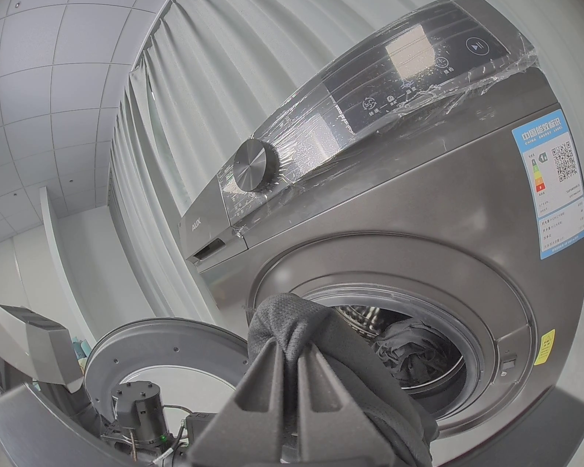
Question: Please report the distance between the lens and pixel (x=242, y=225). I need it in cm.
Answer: Close to 25.9 cm.

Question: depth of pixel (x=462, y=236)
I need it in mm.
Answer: Maybe 131 mm.

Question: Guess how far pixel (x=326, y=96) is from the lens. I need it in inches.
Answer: I'd estimate 6.0 in.

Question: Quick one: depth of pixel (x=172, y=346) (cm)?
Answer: Close to 27.6 cm.

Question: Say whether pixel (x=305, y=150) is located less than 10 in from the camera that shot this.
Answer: yep

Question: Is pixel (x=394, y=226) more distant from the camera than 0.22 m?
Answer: nope

